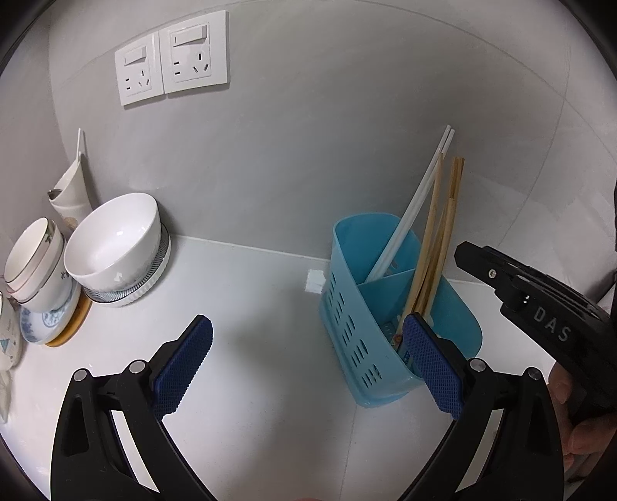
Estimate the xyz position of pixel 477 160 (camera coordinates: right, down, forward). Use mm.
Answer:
(187, -102, 195)

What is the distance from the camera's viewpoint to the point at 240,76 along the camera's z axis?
180 mm

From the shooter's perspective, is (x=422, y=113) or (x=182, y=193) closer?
(x=422, y=113)

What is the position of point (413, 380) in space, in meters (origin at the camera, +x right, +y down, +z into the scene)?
(0.069, 0.081, 0.124)

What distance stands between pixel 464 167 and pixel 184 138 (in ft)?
1.07

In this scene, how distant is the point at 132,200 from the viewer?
30.5 centimetres

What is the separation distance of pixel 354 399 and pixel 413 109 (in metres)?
0.30

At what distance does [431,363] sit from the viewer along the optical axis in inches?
3.05

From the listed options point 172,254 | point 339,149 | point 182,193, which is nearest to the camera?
point 339,149

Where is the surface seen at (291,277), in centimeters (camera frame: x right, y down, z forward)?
(-2.0, 3.3, 32.6)

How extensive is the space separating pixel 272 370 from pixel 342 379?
7.8 centimetres

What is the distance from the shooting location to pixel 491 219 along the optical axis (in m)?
0.24

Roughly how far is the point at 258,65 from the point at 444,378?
26.5 centimetres

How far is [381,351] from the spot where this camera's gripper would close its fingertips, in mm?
65

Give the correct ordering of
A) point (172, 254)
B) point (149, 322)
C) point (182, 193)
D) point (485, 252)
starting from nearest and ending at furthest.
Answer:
point (485, 252) < point (149, 322) < point (182, 193) < point (172, 254)

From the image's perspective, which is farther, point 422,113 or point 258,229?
point 258,229

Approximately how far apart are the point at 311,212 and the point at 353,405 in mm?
232

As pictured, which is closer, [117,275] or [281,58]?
[281,58]

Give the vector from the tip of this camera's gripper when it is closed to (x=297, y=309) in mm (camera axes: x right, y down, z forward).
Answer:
(-10, 36, 162)

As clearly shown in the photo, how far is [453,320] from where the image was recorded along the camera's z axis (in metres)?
0.17

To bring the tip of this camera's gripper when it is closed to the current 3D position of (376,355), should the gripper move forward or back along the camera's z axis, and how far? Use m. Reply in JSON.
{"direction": "forward", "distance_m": 0.027}

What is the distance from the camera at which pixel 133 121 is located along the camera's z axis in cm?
21.8

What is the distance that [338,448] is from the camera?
0.18 m

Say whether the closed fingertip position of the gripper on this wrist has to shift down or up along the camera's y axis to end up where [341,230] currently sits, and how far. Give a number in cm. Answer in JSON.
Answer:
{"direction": "up", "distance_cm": 5.6}

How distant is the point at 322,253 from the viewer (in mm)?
340

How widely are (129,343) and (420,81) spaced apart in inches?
17.52

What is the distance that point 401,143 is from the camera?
0.21 meters
